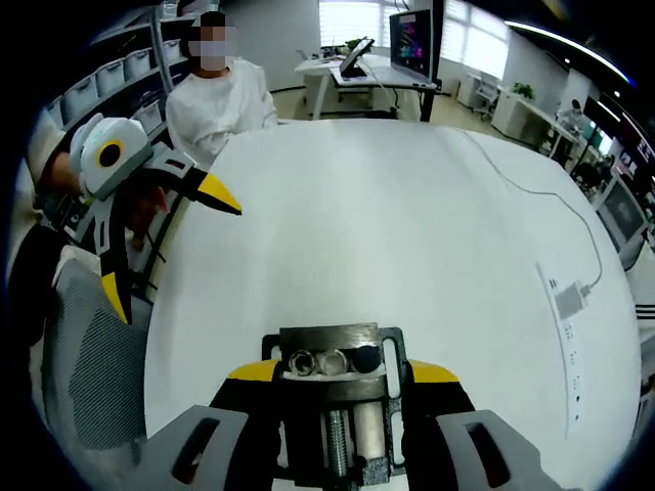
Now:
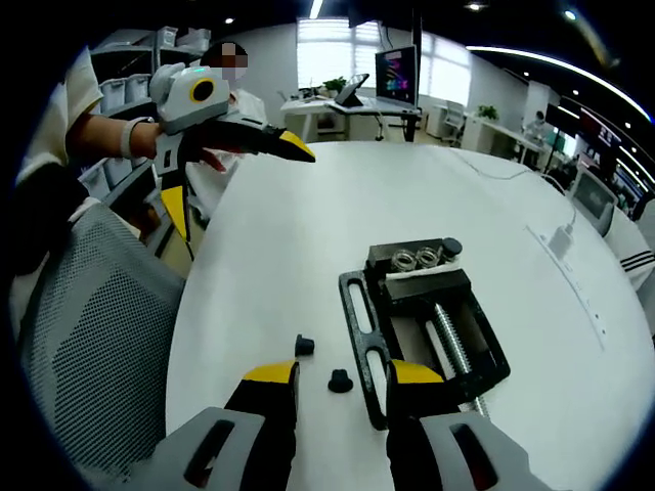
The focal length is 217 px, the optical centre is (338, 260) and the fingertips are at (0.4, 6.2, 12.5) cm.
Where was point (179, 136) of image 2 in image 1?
[110, 200]
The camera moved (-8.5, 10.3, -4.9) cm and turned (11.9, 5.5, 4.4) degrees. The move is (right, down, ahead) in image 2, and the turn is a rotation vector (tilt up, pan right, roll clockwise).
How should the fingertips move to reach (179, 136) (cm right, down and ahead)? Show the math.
In image 1: (110, 200)
Lens distortion: too large to triangulate
Estimated depth: about 14.5 cm
Right of the camera: about -15.8 cm
Down from the camera: about -12.3 cm
Offset = (right, down, depth) - fingertips = (-15.8, -12.3, 14.5) - (0.4, 6.2, 12.5) = (-16.2, -18.5, 2.0) cm
Between the fingers? no
